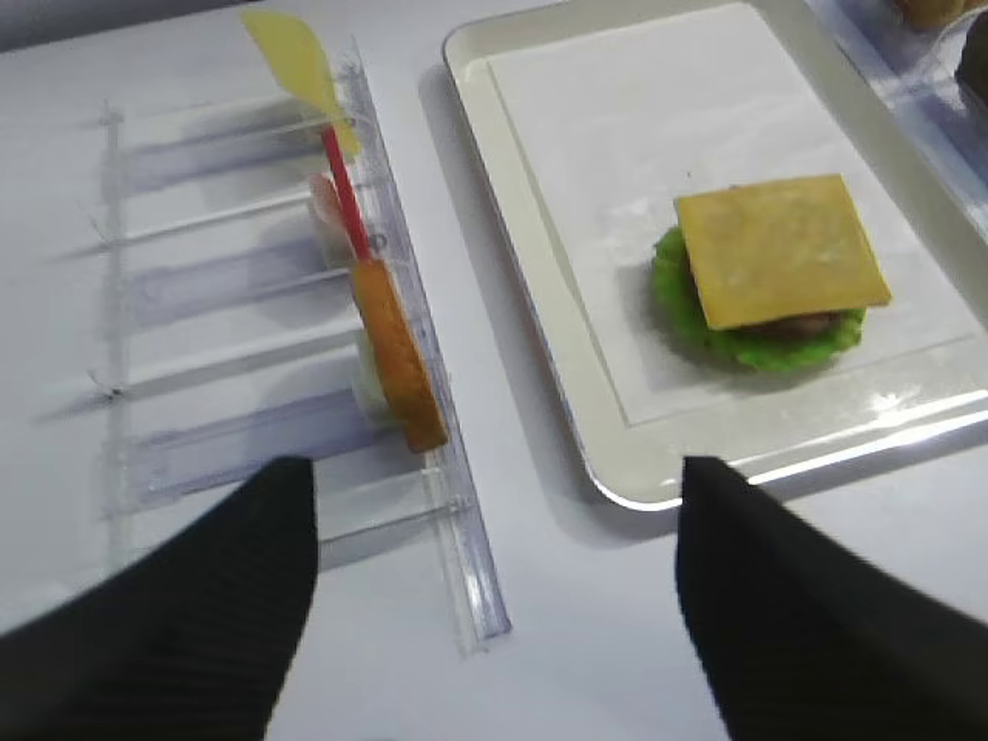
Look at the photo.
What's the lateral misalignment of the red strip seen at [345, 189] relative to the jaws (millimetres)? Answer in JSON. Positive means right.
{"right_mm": -79}
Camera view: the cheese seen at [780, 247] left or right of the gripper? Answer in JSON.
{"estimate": "right"}
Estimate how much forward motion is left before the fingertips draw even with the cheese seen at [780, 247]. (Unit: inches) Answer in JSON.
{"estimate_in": 10.9}
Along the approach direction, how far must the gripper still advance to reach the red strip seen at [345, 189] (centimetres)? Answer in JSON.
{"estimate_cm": 30.8}
